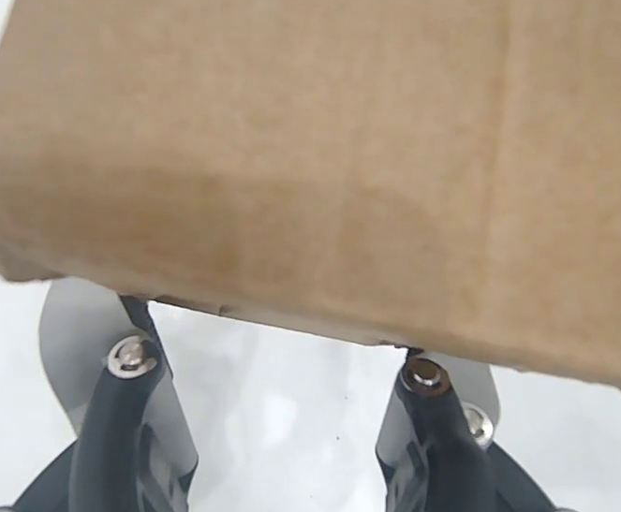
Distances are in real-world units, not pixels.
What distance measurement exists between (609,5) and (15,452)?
0.223 meters

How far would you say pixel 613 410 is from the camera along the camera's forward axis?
255mm

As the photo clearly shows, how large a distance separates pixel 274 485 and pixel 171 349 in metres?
0.076

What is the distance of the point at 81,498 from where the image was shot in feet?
0.211

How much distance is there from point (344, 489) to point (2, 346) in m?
0.164

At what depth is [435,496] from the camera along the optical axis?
72mm

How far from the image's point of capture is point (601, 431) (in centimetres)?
24.8

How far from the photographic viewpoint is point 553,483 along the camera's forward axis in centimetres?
22.8

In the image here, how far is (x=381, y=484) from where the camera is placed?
205 mm

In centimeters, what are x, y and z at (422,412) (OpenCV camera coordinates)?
(2.2, 3.1, 8.9)

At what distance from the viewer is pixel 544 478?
0.745 ft

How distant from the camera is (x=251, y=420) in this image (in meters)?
0.200

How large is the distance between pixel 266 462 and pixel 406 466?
124 millimetres

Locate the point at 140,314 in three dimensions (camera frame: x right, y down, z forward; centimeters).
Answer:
(-3.7, 1.3, 9.6)

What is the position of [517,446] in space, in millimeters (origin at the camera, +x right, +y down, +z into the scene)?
(107, 98, 231)

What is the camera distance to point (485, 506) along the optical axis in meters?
0.070
